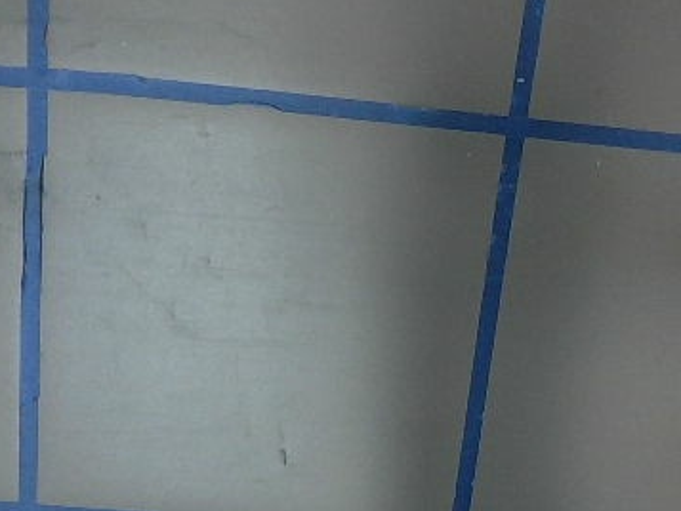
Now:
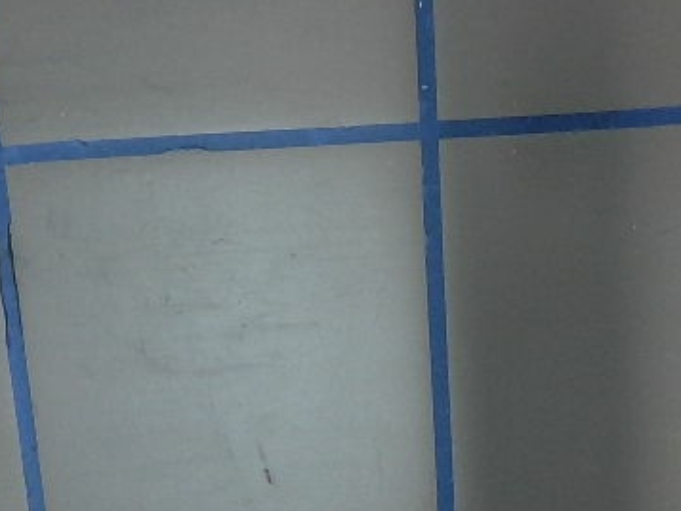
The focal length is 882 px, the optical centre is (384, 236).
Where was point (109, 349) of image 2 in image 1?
[135, 305]
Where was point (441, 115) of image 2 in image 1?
[532, 113]
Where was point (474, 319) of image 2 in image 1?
[525, 326]
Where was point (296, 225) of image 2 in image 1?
[359, 204]
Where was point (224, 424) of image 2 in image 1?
[246, 398]
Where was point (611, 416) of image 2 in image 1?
[641, 440]
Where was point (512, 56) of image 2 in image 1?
[616, 63]
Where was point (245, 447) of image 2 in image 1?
[264, 425]
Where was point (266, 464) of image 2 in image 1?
[284, 445]
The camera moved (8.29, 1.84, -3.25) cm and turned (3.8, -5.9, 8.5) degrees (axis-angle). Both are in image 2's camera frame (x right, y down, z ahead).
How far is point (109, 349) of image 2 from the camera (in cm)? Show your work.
Same point in image 1: (135, 305)
Lens distortion: small
Corrected for the turn = (135, 305) rotated by (-3.8, 5.9, -8.5) degrees = (246, 391)
Parallax in x = 246 − 109 = 137 px
Pixels from centre = 246 − 384 = -138 px
Depth = (focal length × move right − pixels from centre × move ahead) / parallax = (882 × 8.29 − (-138) × (-3.25)) / 137 = (7311.78 − 448.5) / 137 = 6863.28 / 137 = 50.1 cm
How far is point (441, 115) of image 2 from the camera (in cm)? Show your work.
Same point in image 1: (532, 113)
Lens distortion: small
Corrected for the turn = (532, 113) rotated by (-3.8, 5.9, -8.5) degrees = (610, 142)
Parallax in x = 610 − 441 = 169 px
Pixels from centre = 610 − 384 = 226 px
Depth = (focal length × move right − pixels from centre × move ahead) / parallax = (882 × 8.29 − 226 × (-3.25)) / 169 = (7311.78 − (-734.5)) / 169 = 8046.28 / 169 = 47.6 cm
